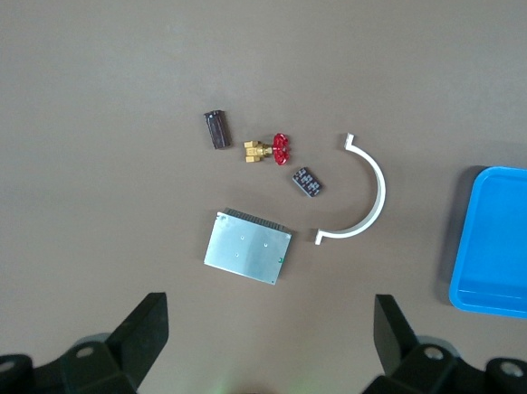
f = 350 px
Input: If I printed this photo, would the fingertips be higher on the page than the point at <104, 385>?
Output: yes
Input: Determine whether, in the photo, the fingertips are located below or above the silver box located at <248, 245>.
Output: below
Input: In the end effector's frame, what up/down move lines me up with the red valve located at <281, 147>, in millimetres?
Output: 80 millimetres up
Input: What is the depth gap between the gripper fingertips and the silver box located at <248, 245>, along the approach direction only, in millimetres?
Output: roughly 427 millimetres
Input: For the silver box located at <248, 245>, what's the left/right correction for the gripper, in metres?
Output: 0.065 metres to the left
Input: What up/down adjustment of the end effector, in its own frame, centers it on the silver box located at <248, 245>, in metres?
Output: 0.085 metres down
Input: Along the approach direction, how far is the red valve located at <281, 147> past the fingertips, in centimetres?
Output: roughly 40.9 centimetres
